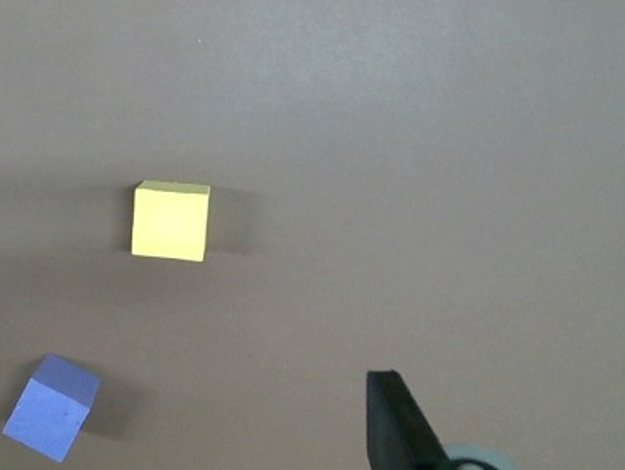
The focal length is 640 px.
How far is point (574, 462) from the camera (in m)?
0.629
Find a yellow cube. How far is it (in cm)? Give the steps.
Location: (169, 207)
Opposite edges: (134, 218), (205, 223)
Apparent span = √((205 − 134)² + (223 − 218)²) = 71 px
Actual span ≈ 6.2 cm
Depth = focal length × actual span / apparent span = 640 × 6.2 / 71 = 55.9 cm
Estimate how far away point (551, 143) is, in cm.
60.2
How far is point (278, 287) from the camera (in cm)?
61.8
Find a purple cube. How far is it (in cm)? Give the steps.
Location: (55, 402)
Opposite edges: (23, 391), (83, 421)
Apparent span = √((83 − 23)² + (421 − 391)²) = 67 px
Actual span ≈ 6.1 cm
Depth = focal length × actual span / apparent span = 640 × 6.1 / 67 = 58.3 cm
